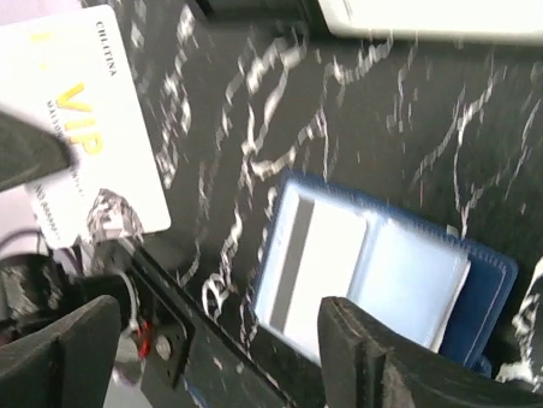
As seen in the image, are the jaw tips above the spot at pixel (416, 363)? Yes.
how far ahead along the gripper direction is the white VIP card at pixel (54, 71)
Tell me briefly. That'd be 76 mm.
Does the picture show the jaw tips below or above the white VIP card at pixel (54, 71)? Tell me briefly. The jaw tips appear below the white VIP card at pixel (54, 71) in the picture.
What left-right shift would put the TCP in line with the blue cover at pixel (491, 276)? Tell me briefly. Maybe 119 mm right.
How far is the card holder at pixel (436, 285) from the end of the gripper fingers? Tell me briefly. It measures 112 mm.
